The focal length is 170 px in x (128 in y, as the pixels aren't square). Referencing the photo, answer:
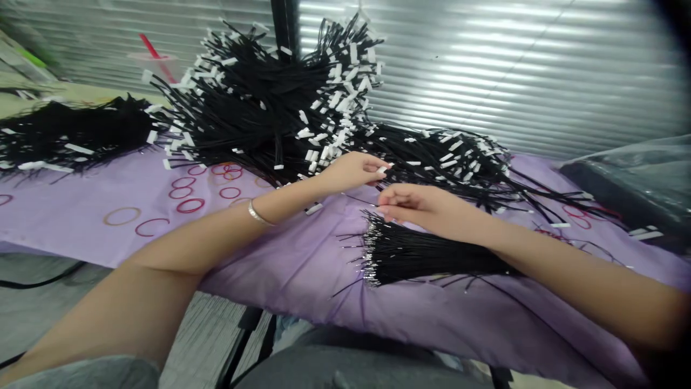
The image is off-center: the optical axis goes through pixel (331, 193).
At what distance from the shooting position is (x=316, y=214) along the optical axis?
29.5 cm

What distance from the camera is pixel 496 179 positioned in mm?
387

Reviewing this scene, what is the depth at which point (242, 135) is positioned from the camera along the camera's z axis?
1.104 ft

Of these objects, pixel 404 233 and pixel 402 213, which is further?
pixel 404 233

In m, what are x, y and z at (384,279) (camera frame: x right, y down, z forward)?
(0.070, 0.151, 0.226)

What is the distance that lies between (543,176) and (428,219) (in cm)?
51.0

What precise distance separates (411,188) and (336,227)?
145 millimetres

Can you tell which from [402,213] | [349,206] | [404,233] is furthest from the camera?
[349,206]

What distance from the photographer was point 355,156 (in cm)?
23.7

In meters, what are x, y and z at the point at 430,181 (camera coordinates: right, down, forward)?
(0.218, -0.036, 0.374)

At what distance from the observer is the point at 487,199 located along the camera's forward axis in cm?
35.5

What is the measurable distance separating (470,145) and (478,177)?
0.107 meters

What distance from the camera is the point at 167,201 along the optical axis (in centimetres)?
29.2

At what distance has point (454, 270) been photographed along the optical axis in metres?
0.243

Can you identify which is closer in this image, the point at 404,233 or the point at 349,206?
the point at 404,233

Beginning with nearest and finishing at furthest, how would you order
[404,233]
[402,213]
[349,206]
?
1. [402,213]
2. [404,233]
3. [349,206]

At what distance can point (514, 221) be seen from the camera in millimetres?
323

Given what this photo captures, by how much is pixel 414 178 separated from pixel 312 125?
0.858 ft

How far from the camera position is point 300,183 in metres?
0.209

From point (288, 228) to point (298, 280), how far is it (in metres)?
0.095

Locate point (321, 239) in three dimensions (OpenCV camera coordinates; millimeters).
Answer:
(-16, 93, 260)

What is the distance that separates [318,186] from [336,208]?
111mm
